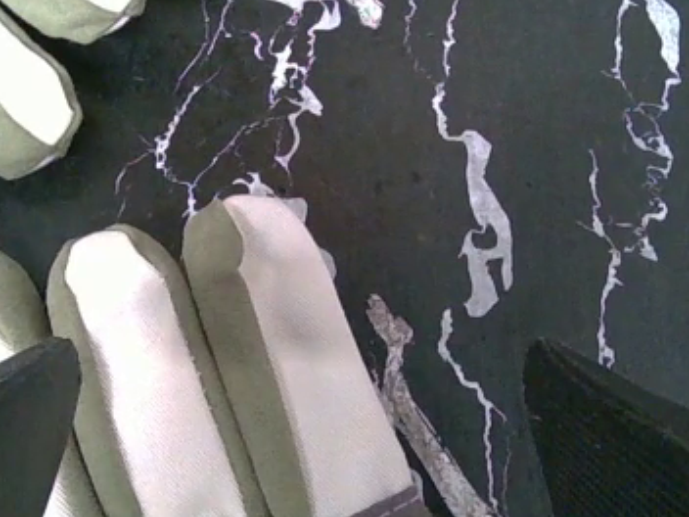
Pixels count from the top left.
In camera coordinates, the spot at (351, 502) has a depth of 168 mm.
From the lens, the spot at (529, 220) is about 204 mm away.
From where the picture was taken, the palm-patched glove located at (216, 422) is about 171 mm away.
